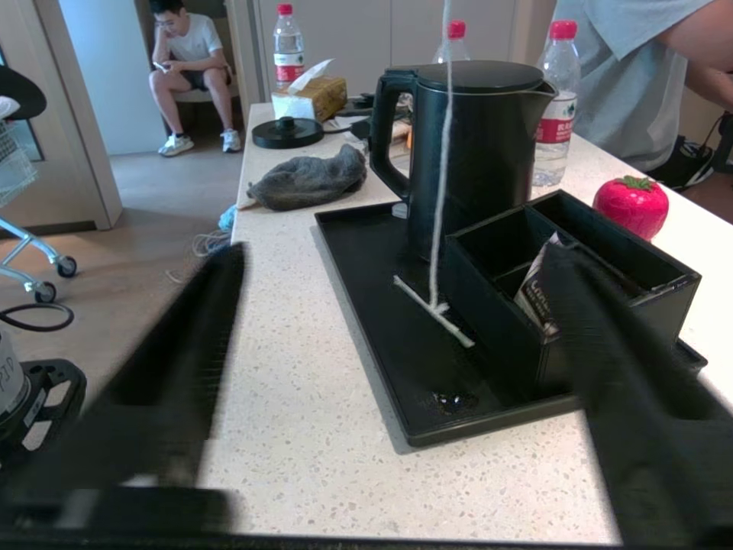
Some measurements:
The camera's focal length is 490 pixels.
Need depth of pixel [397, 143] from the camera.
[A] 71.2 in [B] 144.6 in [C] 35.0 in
C
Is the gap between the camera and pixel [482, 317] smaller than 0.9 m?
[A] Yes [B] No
A
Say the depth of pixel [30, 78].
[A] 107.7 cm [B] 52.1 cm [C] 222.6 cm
C
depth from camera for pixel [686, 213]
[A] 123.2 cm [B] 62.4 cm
B
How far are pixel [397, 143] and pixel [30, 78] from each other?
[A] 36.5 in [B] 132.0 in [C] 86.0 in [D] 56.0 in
C
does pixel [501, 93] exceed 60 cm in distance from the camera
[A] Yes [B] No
B
